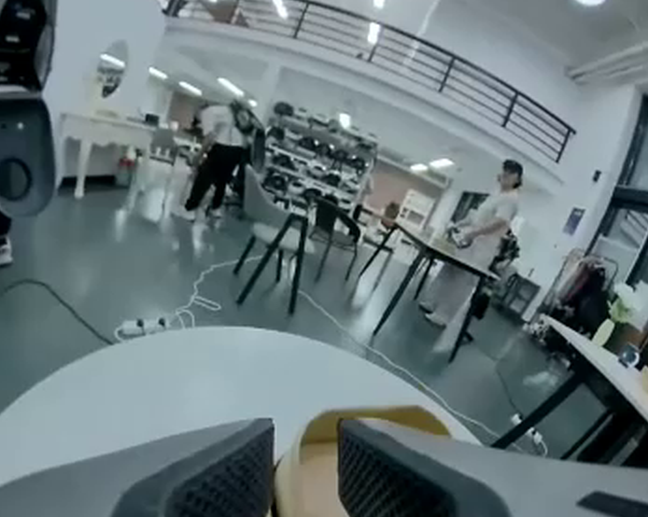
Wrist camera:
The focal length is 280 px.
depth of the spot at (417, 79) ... 4.21 m
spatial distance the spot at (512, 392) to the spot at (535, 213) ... 4.20 m
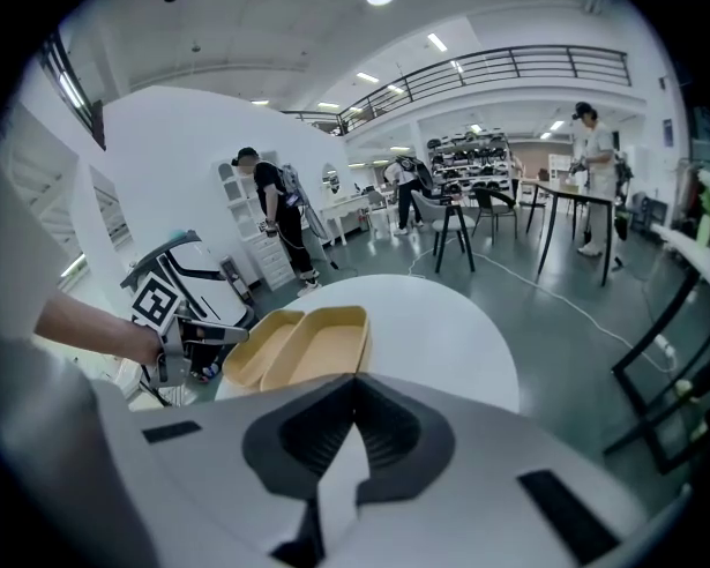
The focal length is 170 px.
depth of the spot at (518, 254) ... 1.46 m
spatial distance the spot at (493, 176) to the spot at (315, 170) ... 3.92 m
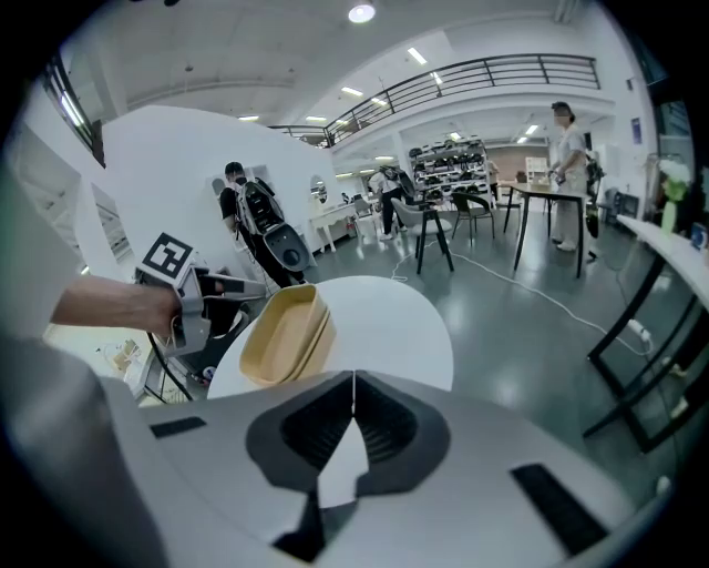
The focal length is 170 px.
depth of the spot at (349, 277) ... 0.50 m
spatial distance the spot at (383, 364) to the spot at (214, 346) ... 1.60 m
